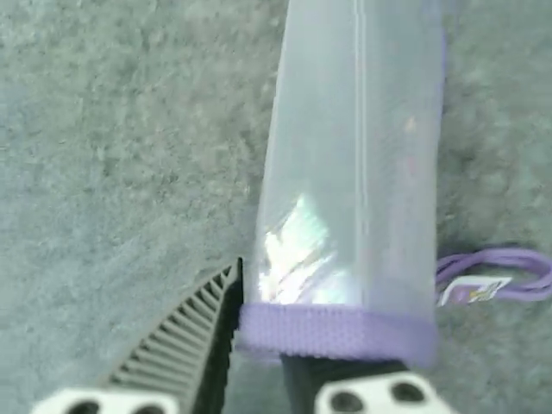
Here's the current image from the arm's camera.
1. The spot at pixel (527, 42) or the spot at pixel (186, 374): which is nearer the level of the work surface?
It's the spot at pixel (527, 42).
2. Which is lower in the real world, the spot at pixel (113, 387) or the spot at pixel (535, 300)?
The spot at pixel (535, 300) is lower.
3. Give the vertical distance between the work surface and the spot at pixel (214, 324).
It's 13.1cm up.
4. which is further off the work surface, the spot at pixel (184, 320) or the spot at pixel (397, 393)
The spot at pixel (397, 393) is higher.
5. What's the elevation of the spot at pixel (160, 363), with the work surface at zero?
Its height is 14.5cm.
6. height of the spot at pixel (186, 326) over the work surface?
Its height is 13.2cm.
